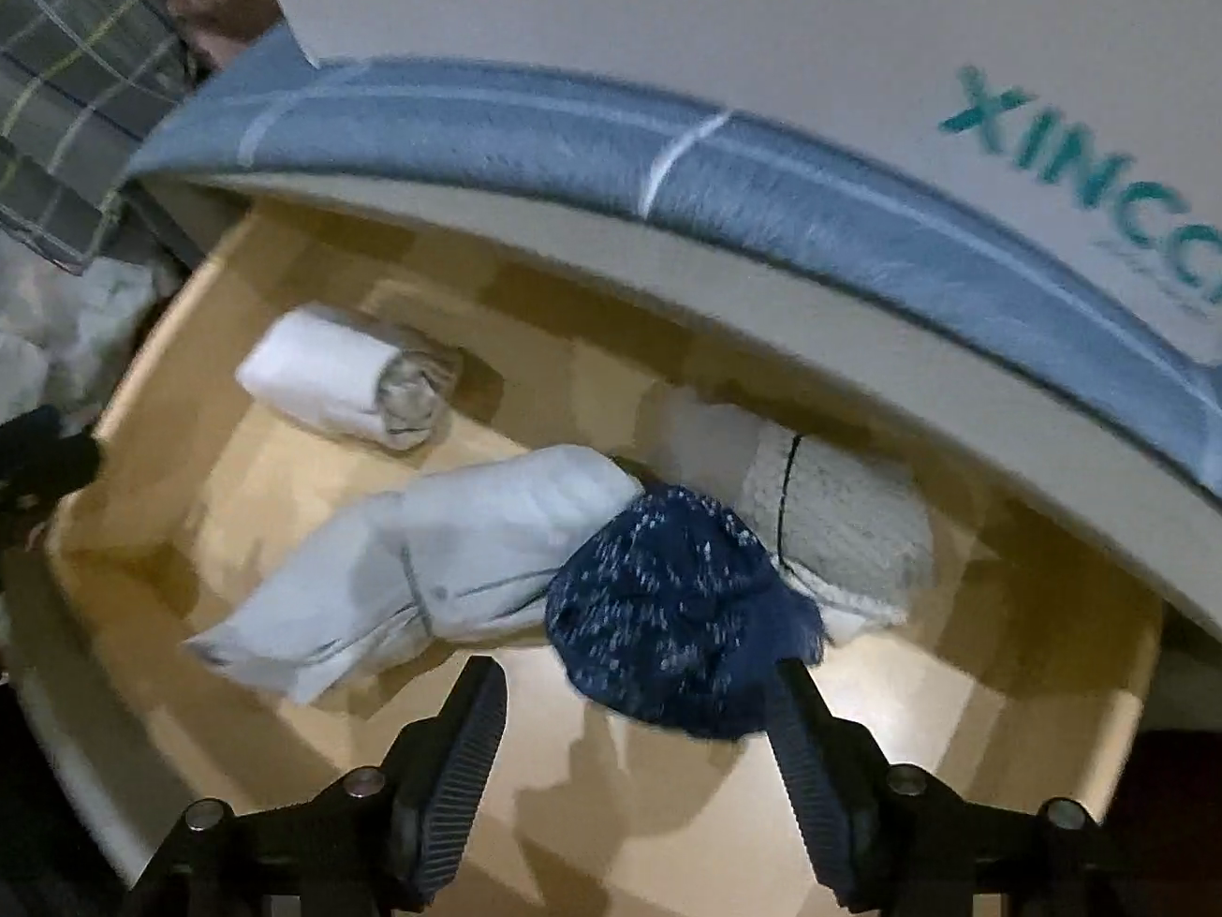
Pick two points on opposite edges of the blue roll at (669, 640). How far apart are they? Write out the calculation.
Real size ≈ 6.4 cm
Opposite edges: (604, 706), (763, 546)
Apparent size = √((763 − 604)² + (706 − 546)²) = 226 px
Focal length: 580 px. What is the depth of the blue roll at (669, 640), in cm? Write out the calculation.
Distance from the camera = focal length × real size ÷ apparent size = 580 × 6.4 ÷ 226 = 16.4 cm
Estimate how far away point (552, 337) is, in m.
0.246
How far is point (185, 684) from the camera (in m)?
0.192
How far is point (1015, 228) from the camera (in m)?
0.083
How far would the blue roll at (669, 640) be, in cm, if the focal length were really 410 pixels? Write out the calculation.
Distance from the camera = focal length × real size ÷ apparent size = 410 × 6.4 ÷ 226 = 11.6 cm
